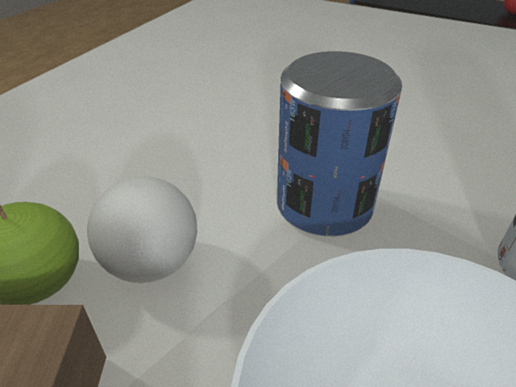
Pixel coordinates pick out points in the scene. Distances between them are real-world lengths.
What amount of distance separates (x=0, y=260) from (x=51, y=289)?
3.4 centimetres

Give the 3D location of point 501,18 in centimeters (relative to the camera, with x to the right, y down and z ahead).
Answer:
(53.4, -38.4, 95.5)

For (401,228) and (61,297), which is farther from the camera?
(401,228)

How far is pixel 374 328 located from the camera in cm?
24.5

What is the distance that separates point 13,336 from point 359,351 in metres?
0.173

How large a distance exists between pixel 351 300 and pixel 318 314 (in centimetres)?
2.2

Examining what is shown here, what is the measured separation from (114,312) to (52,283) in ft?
0.133

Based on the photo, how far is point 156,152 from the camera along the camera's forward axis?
15.54 inches

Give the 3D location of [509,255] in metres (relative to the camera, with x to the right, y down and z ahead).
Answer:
(0.158, 0.039, 0.274)

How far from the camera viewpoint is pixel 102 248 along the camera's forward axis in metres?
0.246

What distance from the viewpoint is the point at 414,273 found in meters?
0.248

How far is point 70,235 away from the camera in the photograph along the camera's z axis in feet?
0.862

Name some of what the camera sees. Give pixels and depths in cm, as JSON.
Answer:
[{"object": "can", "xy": [334, 139], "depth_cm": 25.4}]

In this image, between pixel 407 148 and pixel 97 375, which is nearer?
pixel 97 375

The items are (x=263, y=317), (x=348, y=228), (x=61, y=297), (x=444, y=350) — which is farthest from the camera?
(x=348, y=228)

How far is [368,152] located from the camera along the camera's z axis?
0.264m

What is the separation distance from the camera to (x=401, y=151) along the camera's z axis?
395 mm

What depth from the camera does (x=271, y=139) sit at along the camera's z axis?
1.348 ft
